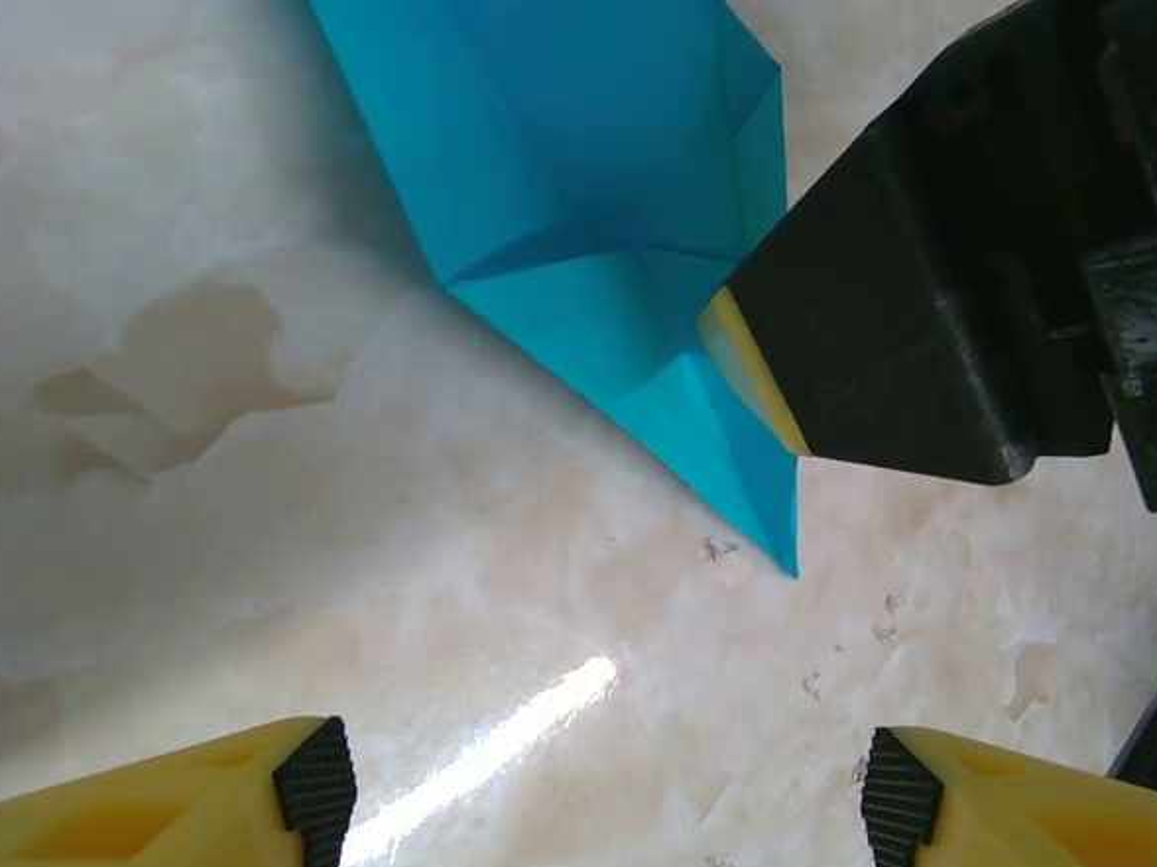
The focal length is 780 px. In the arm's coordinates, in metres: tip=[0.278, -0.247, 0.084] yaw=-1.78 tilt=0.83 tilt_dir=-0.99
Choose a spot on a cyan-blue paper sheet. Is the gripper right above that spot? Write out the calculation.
Cyan-blue paper sheet: pixel (583, 152)
Going straight down, the gripper lands at: (383, 681)
Gap right in the image ≈ 0.038 m
Gap up in the image ≈ 0.115 m
Image right, in the arm's axes = (cos(yaw), sin(yaw)) = (cos(-1.78), sin(-1.78)) = (-0.208, -0.978)
Image up, in the arm's axes = (-sin(yaw), cos(yaw)) = (0.978, -0.208)
Move = gap right × image right + gap up × image up = 0.038 × (-0.208, -0.978) + 0.115 × (0.978, -0.208) = (0.105, -0.061) m
Target = tip + move = (0.278, -0.247) + (0.105, -0.061) = (0.383, -0.308) m
Distance to move = √(0.105² + (-0.061)²) = 0.121 m
Lined up (within 0.02 m)? 0.121 ≥ 0.02, so no
